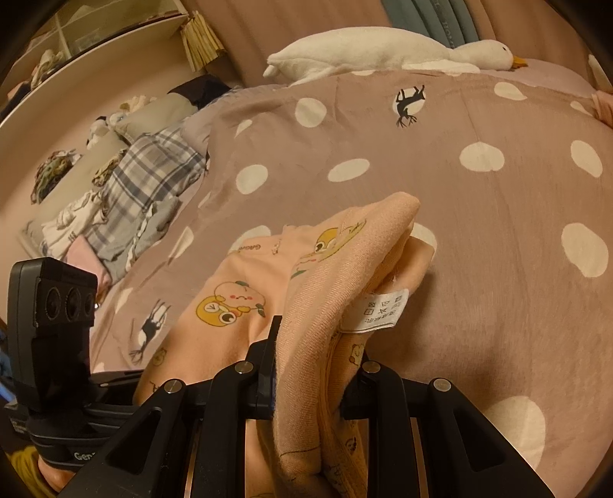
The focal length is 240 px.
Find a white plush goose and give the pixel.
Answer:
(383, 50)

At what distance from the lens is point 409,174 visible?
0.257 metres

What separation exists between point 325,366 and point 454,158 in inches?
11.76

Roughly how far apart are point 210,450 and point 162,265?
40.8cm

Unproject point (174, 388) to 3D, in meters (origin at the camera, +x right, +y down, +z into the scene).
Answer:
(-0.044, 0.043, 0.062)

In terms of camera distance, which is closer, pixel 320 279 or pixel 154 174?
pixel 320 279

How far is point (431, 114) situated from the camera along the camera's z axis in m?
0.275

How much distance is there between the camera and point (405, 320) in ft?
0.466

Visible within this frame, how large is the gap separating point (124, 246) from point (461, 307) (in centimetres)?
72.6

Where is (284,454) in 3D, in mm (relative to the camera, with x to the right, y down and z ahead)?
(-7, 67, 61)

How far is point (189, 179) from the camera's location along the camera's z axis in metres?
0.712

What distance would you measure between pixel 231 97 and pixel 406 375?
101.0 cm

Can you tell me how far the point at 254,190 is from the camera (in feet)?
1.309

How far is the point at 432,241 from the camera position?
0.565ft

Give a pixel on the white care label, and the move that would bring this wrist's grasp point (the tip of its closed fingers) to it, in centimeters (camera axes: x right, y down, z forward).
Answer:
[379,310], offset (2.9, -1.6, -3.8)

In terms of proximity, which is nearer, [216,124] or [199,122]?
[216,124]

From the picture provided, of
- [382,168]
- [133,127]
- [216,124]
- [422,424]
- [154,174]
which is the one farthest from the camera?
[133,127]

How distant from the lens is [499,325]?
0.346 ft

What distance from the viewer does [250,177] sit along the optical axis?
41.4 centimetres
